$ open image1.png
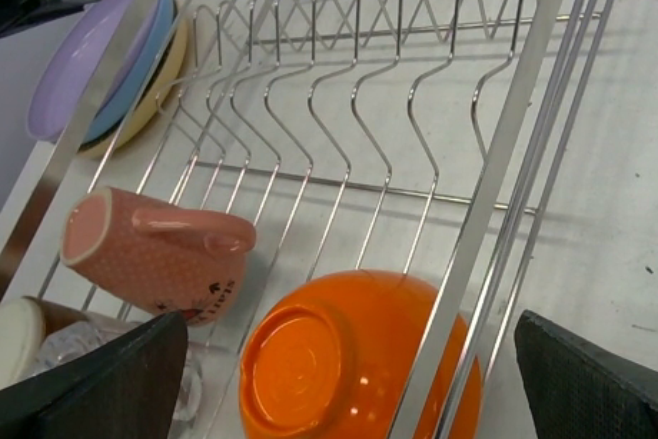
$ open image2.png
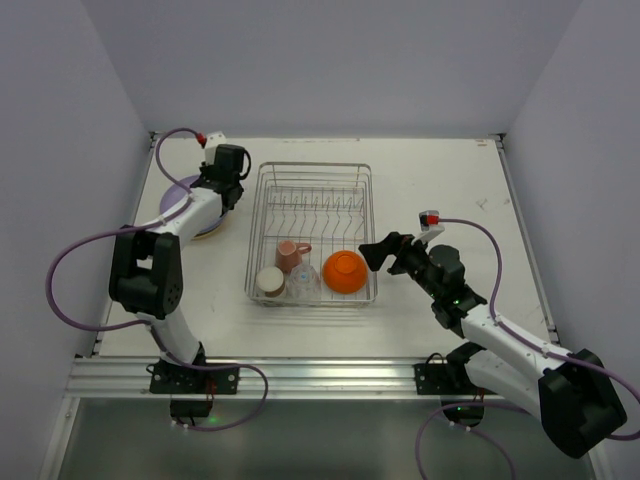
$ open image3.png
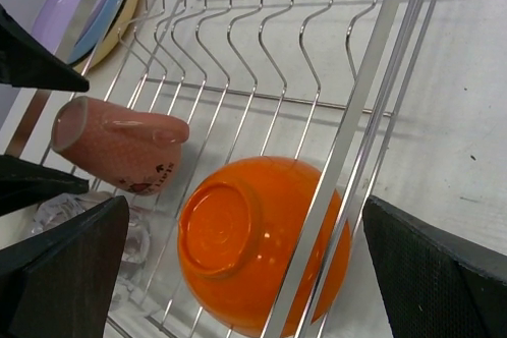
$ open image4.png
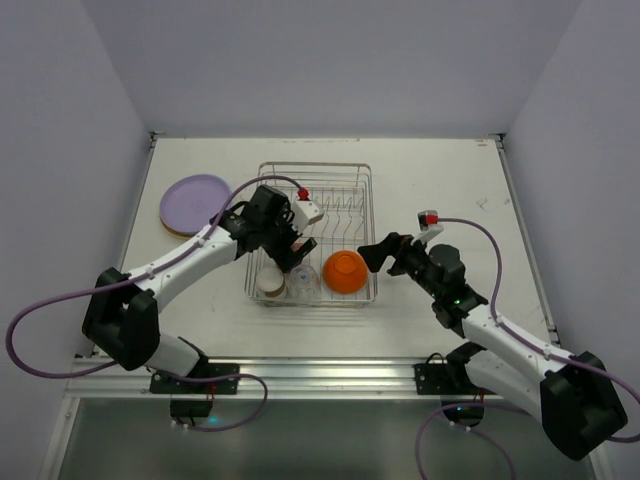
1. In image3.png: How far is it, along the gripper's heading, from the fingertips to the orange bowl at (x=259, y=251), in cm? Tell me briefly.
The orange bowl at (x=259, y=251) is 0.9 centimetres ahead.
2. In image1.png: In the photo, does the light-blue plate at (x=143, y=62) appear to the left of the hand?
Yes.
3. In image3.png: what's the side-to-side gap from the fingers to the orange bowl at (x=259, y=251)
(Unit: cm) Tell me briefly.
That's 0.8 centimetres right.
